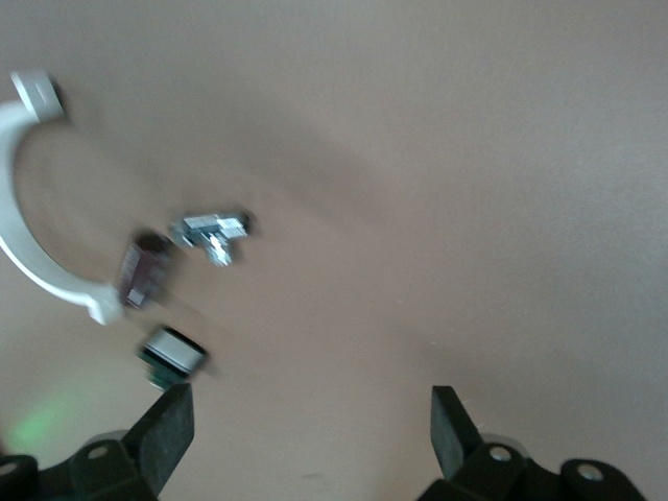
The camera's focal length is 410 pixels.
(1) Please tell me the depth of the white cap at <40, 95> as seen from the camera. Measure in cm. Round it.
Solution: I'd estimate 29 cm.
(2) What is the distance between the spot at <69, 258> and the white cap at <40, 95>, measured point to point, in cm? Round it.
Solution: Straight line: 14 cm.
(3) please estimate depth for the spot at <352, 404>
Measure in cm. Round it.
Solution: It's about 35 cm away.
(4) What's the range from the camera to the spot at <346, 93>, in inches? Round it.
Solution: Close to 10 in.
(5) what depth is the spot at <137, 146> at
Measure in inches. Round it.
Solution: Close to 12 in.
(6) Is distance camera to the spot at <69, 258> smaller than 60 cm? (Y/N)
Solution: Y
